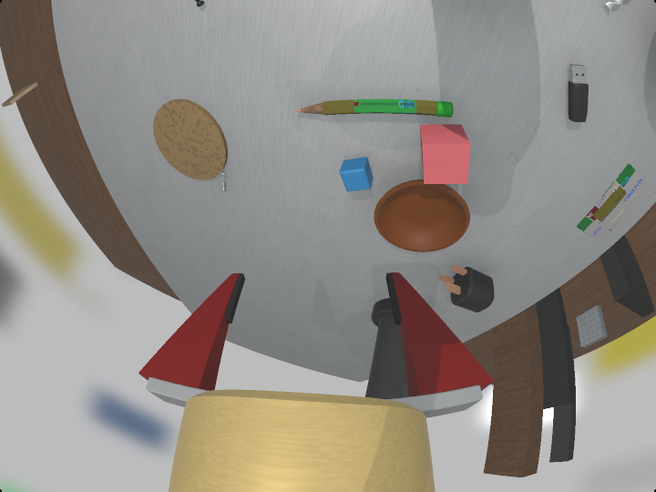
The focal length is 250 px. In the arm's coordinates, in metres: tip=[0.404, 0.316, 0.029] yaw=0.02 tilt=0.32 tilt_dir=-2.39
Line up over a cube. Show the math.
Cube: pixel (356, 174)
Going straight down, the gripper lands at: (347, 173)
Gap right in the image: about 0.007 m
Gap up in the image: about 0.001 m
Image right, in the arm's axes = (cos(yaw), sin(yaw)) = (cos(0.02), sin(0.02)) = (1.000, 0.020)
Image up, in the arm's axes = (-sin(yaw), cos(yaw)) = (-0.020, 1.000)
Move = gap right * image right + gap up * image up = 0.007 * (1.000, 0.020) + 0.001 * (-0.020, 1.000) = (0.007, 0.001) m
Goal = tip + move = (0.404, 0.316) + (0.007, 0.001) = (0.411, 0.317) m
Length of the move = sqrt(0.007^2 + 0.001^2) = 0.007 m
Lined up before the move (within 0.02 m)? 0.007 < 0.02, so yes
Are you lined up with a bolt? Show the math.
Bolt: pixel (224, 179)
Going straight down, the gripper lands at: (347, 173)
Gap right in the image: about -0.126 m
Gap up in the image: about -0.031 m
Image right, in the arm's axes = (cos(yaw), sin(yaw)) = (cos(0.02), sin(0.02)) = (1.000, 0.020)
Image up, in the arm's axes = (-sin(yaw), cos(yaw)) = (-0.020, 1.000)
Move = gap right * image right + gap up * image up = -0.126 * (1.000, 0.020) + (-0.031) * (-0.020, 1.000) = (-0.125, -0.034) m
Goal = tip + move = (0.404, 0.316) + (-0.125, -0.034) = (0.279, 0.282) m
Length of the move = sqrt((-0.125)^2 + (-0.034)^2) = 0.130 m
Lined up (within 0.02 m)? 0.130 >= 0.02, so no
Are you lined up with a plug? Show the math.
Plug: pixel (469, 289)
Going straight down, the gripper lands at: (347, 173)
Gap right in the image: about 0.133 m
Gap up in the image: about -0.101 m
Image right, in the arm's axes = (cos(yaw), sin(yaw)) = (cos(0.02), sin(0.02)) = (1.000, 0.020)
Image up, in the arm's axes = (-sin(yaw), cos(yaw)) = (-0.020, 1.000)
Move = gap right * image right + gap up * image up = 0.133 * (1.000, 0.020) + (-0.101) * (-0.020, 1.000) = (0.135, -0.098) m
Goal = tip + move = (0.404, 0.316) + (0.135, -0.098) = (0.539, 0.218) m
Length of the move = sqrt(0.135^2 + (-0.098)^2) = 0.167 m
Lined up (within 0.02 m)? 0.167 >= 0.02, so no
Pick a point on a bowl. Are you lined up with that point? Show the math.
Bowl: pixel (422, 216)
Going straight down, the gripper lands at: (347, 173)
Gap right in the image: about 0.065 m
Gap up in the image: about -0.042 m
Image right, in the arm's axes = (cos(yaw), sin(yaw)) = (cos(0.02), sin(0.02)) = (1.000, 0.020)
Image up, in the arm's axes = (-sin(yaw), cos(yaw)) = (-0.020, 1.000)
Move = gap right * image right + gap up * image up = 0.065 * (1.000, 0.020) + (-0.042) * (-0.020, 1.000) = (0.066, -0.041) m
Goal = tip + move = (0.404, 0.316) + (0.066, -0.041) = (0.470, 0.275) m
Length of the move = sqrt(0.066^2 + (-0.041)^2) = 0.078 m
Lined up (within 0.02 m)? 0.078 >= 0.02, so no
